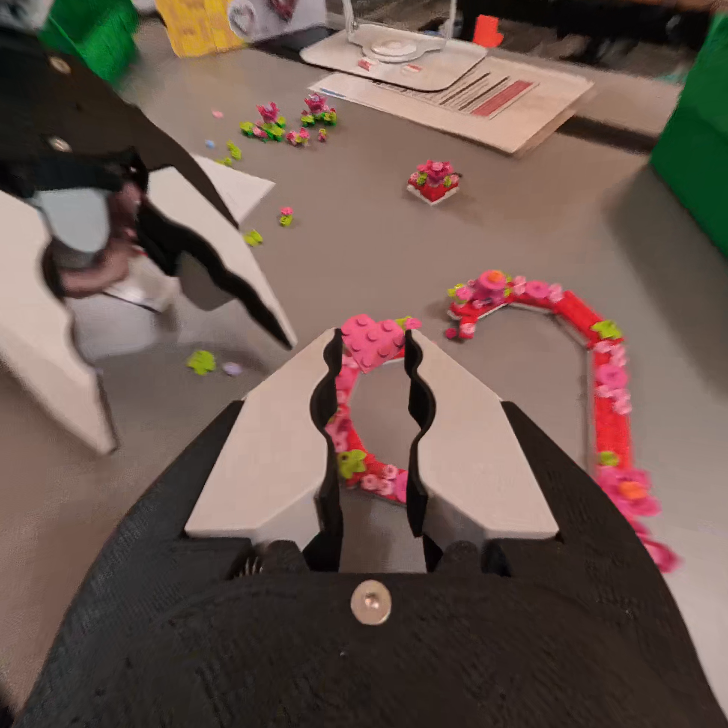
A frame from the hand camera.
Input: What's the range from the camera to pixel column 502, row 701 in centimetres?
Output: 4.1
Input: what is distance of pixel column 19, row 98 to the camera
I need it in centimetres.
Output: 13.5
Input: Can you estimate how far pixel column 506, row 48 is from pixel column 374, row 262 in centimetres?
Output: 341.7
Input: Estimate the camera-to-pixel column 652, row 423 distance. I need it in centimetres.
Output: 18.9
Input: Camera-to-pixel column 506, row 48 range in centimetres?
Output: 256.3
